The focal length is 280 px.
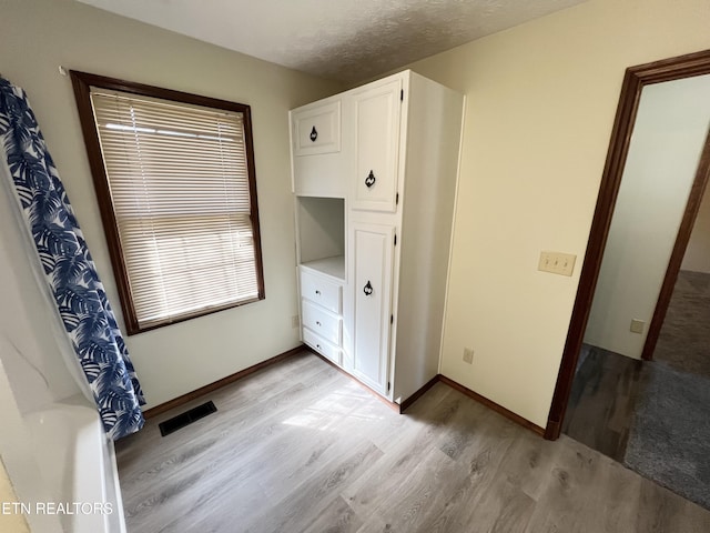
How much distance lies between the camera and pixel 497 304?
6.15ft

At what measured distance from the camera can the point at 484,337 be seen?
1.98m

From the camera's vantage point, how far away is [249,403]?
208 centimetres

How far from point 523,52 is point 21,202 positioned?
2.60 m

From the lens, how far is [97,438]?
1425mm

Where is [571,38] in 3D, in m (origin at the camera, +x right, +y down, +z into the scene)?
(1.06, -1.12, 1.39)

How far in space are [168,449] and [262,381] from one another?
72 centimetres

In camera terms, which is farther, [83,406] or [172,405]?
[172,405]

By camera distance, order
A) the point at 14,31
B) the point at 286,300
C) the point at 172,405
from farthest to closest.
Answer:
the point at 286,300
the point at 172,405
the point at 14,31

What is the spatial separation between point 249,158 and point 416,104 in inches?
47.9

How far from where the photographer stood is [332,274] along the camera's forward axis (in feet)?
7.19

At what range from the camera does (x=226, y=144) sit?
196cm

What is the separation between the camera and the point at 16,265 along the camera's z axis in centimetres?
138

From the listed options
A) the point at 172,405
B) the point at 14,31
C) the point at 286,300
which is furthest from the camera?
the point at 286,300

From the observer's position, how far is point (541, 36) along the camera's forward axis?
1.47 metres

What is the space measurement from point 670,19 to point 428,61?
117cm

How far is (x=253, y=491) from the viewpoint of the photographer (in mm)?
1483

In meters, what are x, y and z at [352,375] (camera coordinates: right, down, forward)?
(-0.02, 0.89, 2.31)

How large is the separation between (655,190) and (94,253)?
4038 millimetres

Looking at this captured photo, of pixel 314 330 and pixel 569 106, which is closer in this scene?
pixel 569 106

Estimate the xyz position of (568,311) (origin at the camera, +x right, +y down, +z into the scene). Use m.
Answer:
(1.19, 0.25, 1.58)

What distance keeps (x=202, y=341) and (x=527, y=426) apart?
7.57ft

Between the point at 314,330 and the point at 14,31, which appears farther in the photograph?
the point at 314,330
